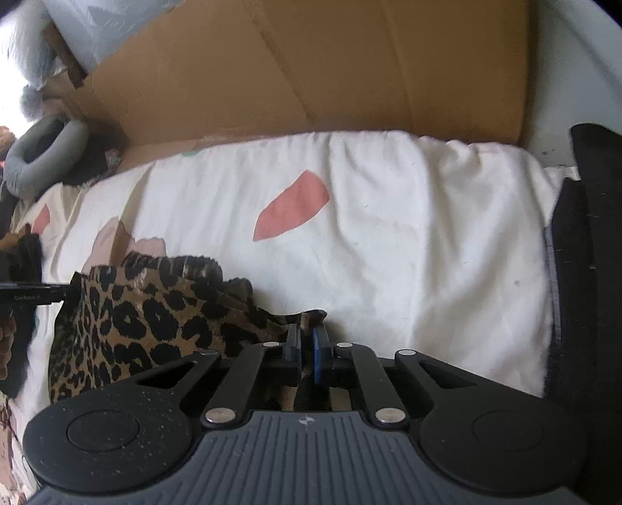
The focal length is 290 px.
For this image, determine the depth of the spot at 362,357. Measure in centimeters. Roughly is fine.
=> roughly 9cm
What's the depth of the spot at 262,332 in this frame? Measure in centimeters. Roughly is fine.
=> roughly 15cm
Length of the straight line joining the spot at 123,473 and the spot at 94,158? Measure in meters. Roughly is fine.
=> roughly 0.73m
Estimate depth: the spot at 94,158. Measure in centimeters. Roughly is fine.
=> roughly 51cm
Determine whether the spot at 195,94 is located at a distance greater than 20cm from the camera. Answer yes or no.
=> yes
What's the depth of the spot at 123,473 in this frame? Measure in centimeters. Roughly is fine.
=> roughly 3cm
